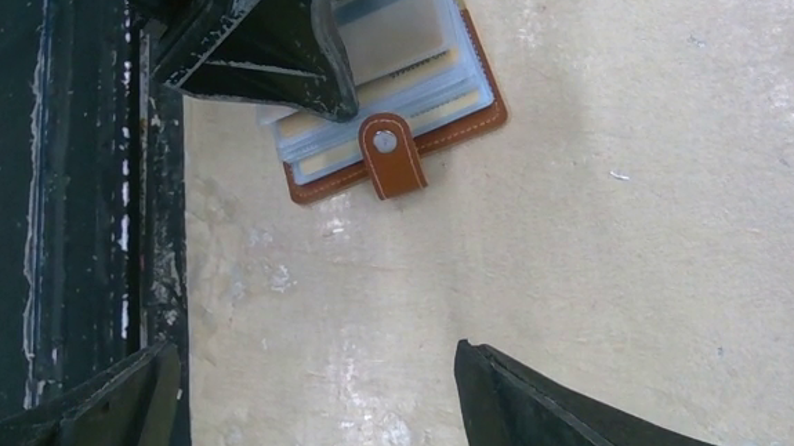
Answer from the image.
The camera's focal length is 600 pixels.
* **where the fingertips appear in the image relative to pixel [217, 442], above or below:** Above.
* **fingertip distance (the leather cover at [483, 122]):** 15.0 cm.
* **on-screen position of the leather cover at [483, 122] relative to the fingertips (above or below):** Above.
